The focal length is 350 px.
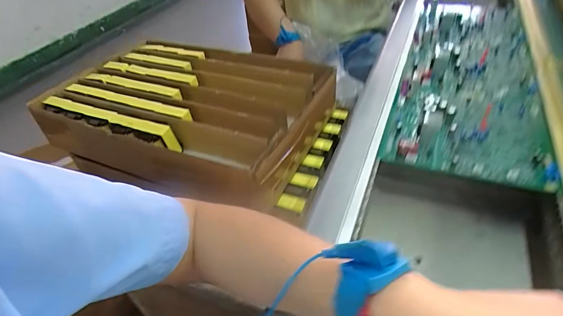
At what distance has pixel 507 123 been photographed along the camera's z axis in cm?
44.8

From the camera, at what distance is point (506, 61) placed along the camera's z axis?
1.889 ft

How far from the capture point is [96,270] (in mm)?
221

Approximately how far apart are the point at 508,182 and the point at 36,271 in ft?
1.417

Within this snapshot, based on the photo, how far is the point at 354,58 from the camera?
1.023 meters

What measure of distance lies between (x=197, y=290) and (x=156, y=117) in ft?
1.054

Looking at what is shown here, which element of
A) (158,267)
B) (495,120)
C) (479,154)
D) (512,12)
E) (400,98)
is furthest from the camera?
(512,12)

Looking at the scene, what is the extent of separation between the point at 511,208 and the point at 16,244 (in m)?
0.508

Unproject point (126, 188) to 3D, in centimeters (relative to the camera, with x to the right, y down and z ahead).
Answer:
(-11.9, 2.4, 26.6)

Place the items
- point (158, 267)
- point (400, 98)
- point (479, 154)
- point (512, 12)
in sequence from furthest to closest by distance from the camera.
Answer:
1. point (512, 12)
2. point (400, 98)
3. point (479, 154)
4. point (158, 267)

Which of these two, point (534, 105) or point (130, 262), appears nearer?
point (130, 262)

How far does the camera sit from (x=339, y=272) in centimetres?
18.6

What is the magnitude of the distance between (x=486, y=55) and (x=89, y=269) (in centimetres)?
65.7

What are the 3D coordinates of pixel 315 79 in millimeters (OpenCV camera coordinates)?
(45, -106, 464)

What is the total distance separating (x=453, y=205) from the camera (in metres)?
0.480

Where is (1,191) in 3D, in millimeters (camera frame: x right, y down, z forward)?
(-152, 18, 188)

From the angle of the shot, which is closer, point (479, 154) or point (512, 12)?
point (479, 154)

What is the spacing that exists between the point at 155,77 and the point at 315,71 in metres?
0.241

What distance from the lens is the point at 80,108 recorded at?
0.470 meters

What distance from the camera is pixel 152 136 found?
409 mm

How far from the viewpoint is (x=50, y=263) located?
0.661ft

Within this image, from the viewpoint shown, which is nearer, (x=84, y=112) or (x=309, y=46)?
(x=84, y=112)

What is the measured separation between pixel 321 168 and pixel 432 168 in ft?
0.431
